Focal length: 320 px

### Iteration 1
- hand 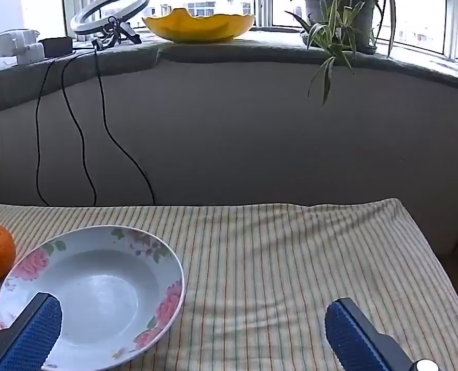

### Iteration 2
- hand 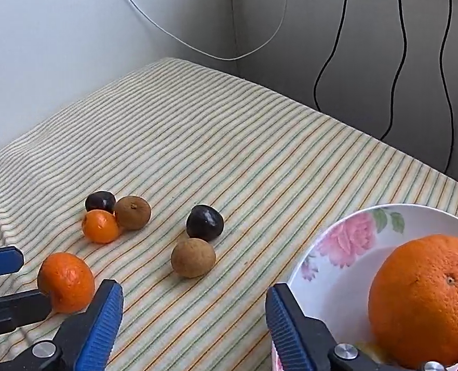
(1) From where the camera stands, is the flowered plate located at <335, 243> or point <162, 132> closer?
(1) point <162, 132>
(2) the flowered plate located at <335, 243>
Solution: (2)
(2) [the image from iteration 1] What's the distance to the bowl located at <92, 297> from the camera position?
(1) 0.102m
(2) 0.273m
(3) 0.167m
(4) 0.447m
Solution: (2)
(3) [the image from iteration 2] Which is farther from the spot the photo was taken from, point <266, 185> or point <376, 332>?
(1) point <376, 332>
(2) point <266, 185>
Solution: (2)
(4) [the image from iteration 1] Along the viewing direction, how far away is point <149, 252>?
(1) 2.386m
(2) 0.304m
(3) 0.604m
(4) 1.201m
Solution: (2)
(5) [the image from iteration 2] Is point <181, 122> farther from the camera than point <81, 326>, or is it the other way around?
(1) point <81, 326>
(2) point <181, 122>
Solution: (2)
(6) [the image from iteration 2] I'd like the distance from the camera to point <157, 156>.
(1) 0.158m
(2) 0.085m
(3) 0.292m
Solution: (3)
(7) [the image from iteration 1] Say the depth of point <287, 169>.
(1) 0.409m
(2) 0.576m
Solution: (2)
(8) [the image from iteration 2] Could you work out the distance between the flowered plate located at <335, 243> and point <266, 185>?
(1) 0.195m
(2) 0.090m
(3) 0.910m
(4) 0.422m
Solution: (2)
